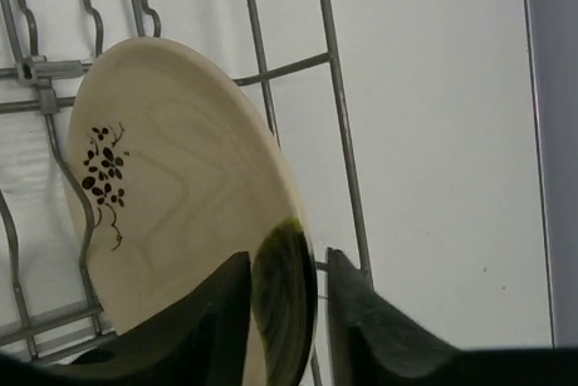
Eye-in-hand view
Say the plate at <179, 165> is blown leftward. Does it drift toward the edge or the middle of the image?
The edge.

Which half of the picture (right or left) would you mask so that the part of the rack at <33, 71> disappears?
Left.

